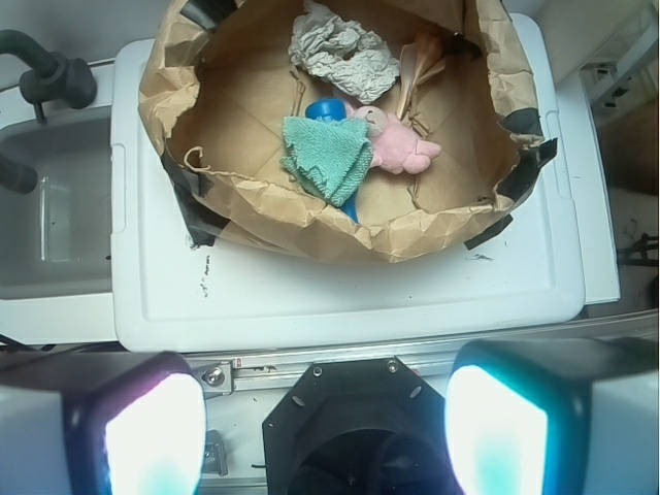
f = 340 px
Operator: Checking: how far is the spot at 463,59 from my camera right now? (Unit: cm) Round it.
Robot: 29 cm
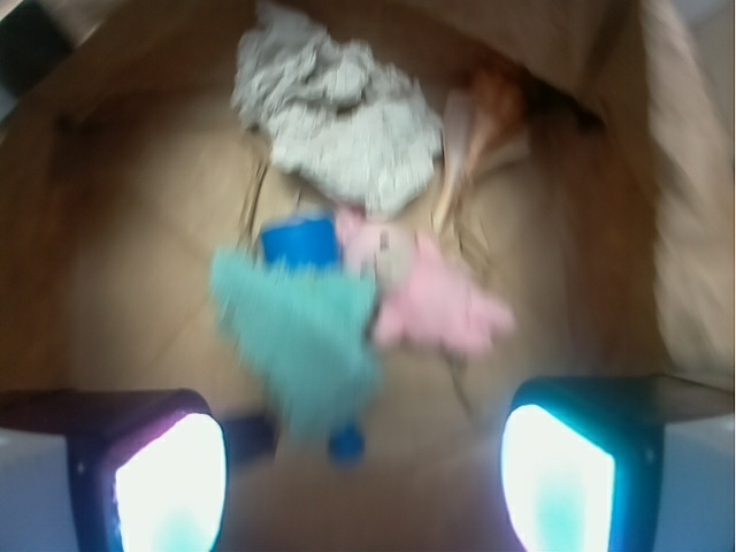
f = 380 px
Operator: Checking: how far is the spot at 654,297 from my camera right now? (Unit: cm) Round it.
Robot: 10 cm
